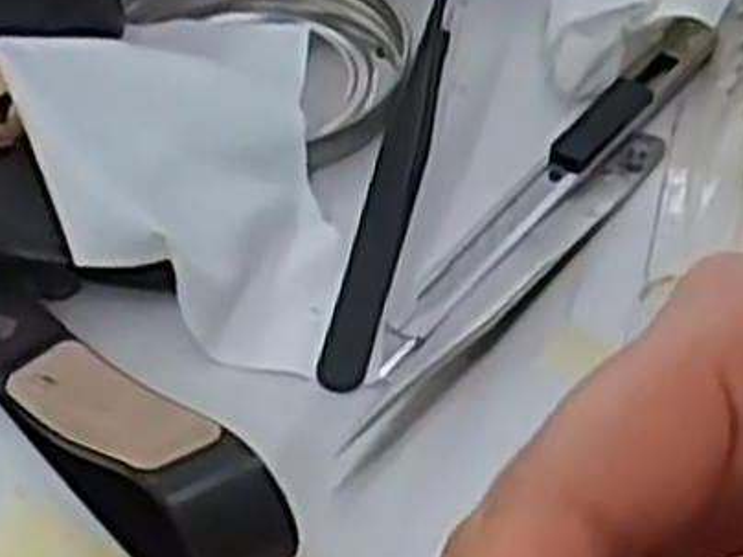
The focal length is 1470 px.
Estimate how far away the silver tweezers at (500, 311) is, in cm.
31.8
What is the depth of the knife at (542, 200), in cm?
33.9
